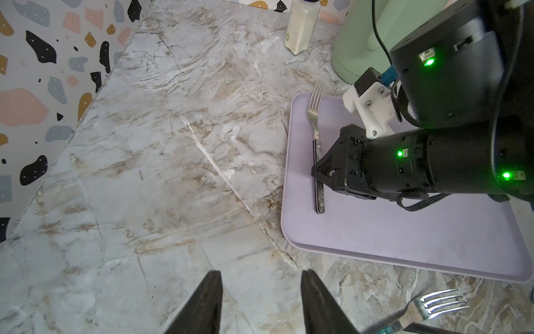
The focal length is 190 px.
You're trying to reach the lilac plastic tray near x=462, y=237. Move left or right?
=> Right
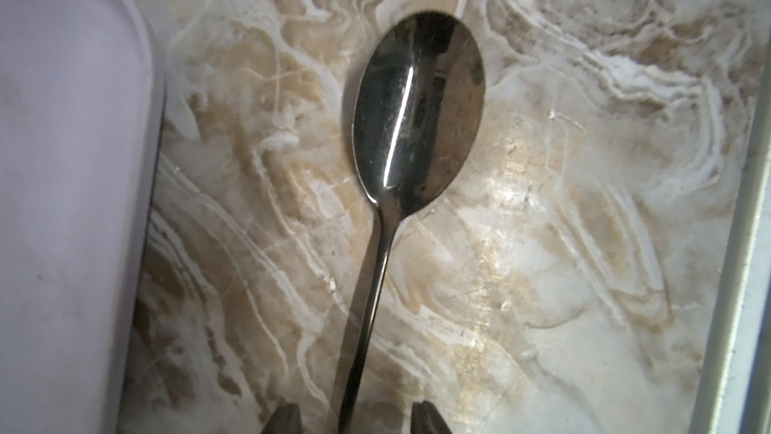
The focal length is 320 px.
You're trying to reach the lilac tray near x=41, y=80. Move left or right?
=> Left
